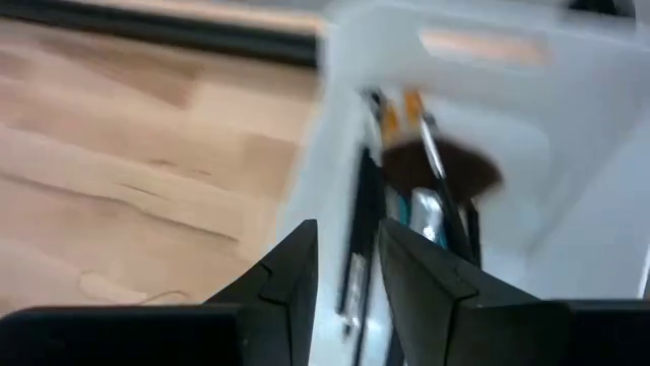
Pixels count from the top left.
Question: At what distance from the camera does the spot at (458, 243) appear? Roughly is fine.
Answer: roughly 7 inches

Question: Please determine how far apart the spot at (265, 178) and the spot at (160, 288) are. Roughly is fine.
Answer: roughly 4 inches

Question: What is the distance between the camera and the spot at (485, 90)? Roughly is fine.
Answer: roughly 7 inches

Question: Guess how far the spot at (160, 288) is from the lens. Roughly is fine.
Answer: roughly 9 inches

